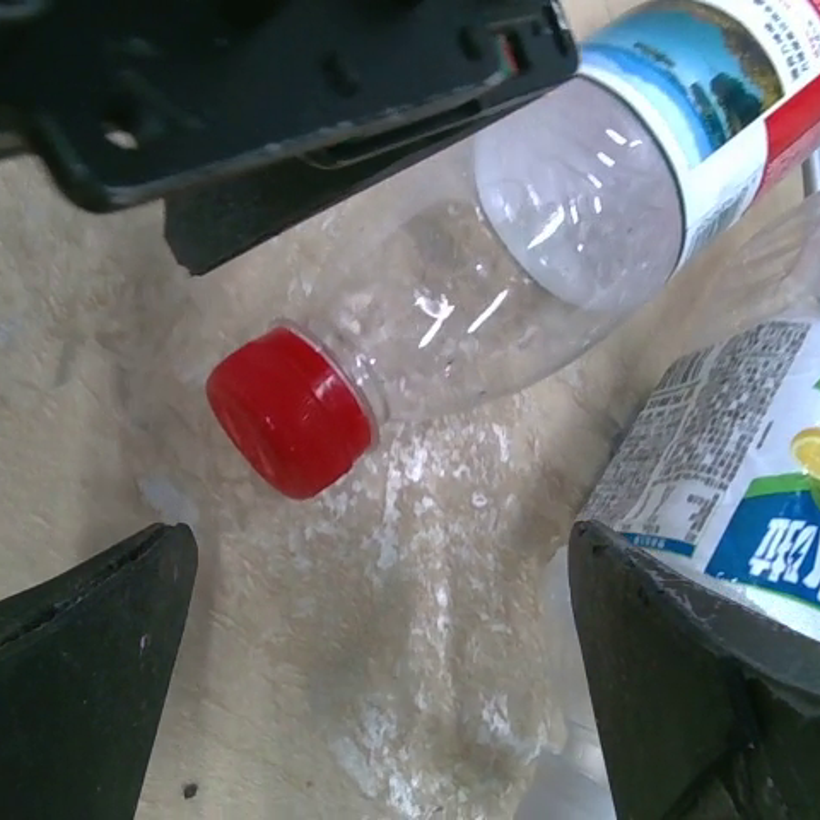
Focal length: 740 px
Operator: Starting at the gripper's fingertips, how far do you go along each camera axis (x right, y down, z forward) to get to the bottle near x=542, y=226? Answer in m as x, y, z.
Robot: (0.033, -0.062, 0.000)
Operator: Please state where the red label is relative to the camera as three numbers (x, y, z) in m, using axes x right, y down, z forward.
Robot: (0.095, -0.073, 0.174)
